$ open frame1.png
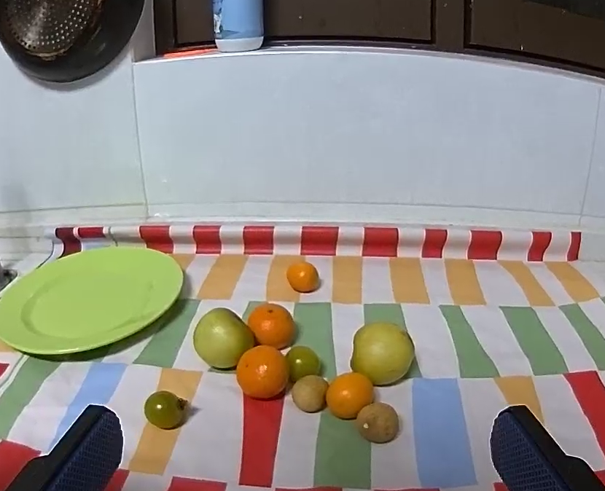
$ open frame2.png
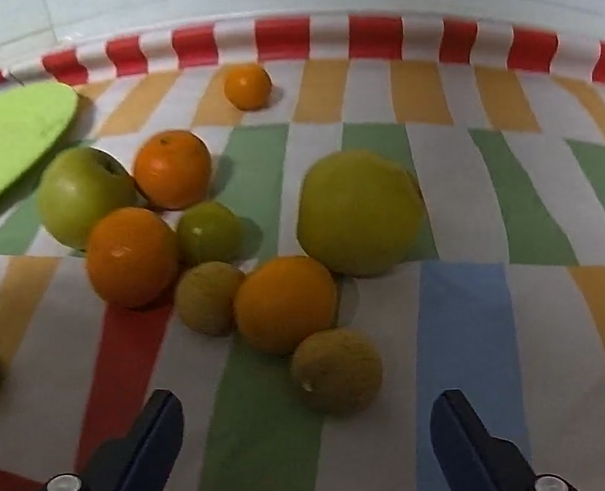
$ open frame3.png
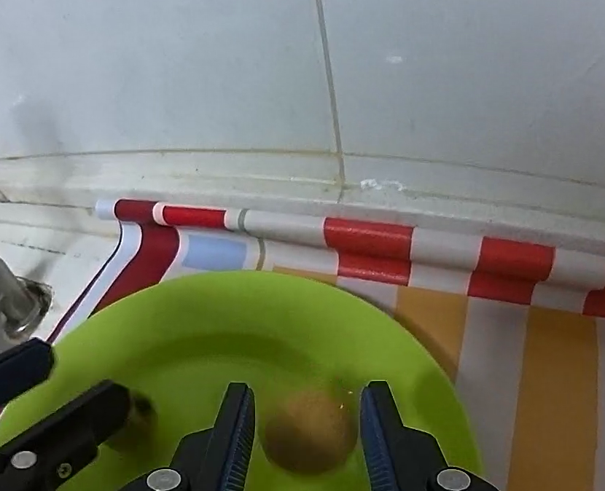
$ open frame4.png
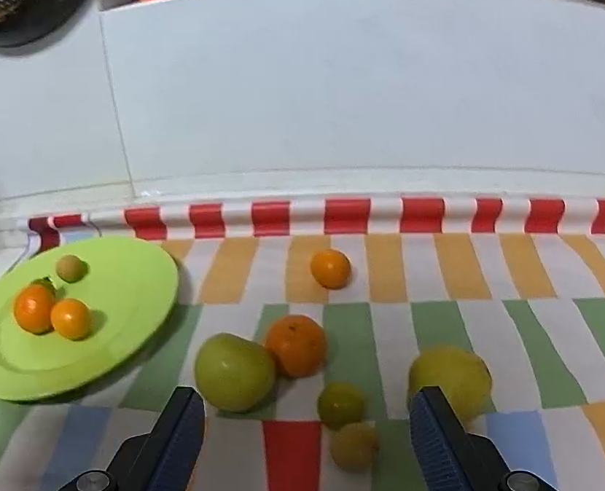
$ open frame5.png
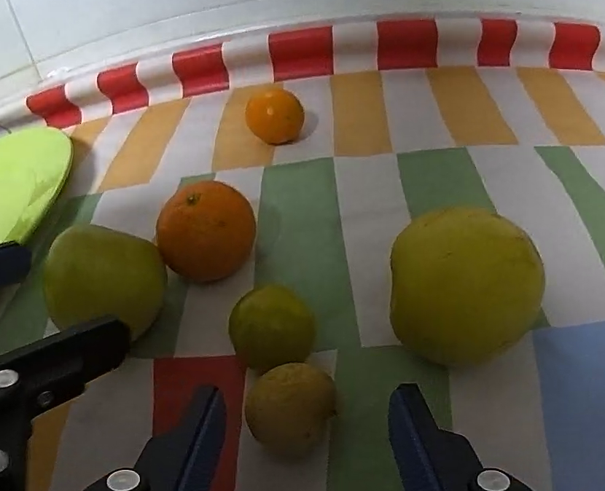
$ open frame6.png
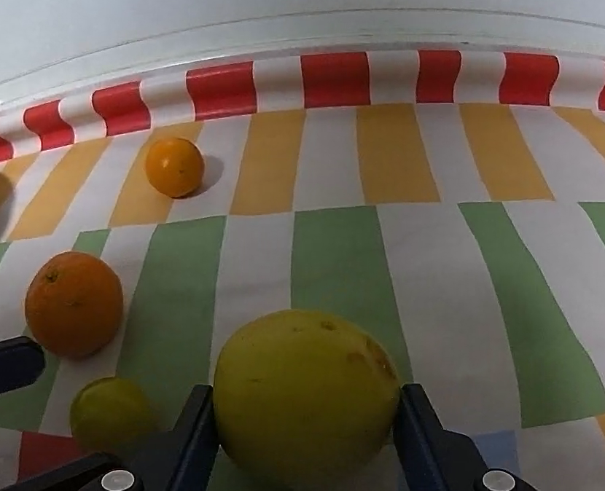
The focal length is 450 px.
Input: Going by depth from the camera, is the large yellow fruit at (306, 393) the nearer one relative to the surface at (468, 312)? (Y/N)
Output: Y.
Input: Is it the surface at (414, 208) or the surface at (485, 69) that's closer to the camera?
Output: The surface at (414, 208).
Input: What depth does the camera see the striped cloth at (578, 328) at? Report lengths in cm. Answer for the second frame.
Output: Roughly 15.6 cm.
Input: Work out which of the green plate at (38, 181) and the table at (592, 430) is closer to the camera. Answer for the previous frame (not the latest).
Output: The table.
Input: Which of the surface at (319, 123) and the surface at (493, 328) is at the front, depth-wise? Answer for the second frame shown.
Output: The surface at (493, 328).
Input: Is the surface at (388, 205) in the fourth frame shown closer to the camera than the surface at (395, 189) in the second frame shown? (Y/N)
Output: N.
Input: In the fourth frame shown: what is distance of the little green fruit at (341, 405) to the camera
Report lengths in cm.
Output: Roughly 24.4 cm.
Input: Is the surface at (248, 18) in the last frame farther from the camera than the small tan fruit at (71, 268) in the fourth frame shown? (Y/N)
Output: N.
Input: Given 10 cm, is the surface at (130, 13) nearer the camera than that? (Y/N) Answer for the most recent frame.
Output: N.
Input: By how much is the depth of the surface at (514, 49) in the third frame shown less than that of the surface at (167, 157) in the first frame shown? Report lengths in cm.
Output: 39.2 cm.
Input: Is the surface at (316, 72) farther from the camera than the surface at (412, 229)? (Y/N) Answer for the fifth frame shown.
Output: Y.
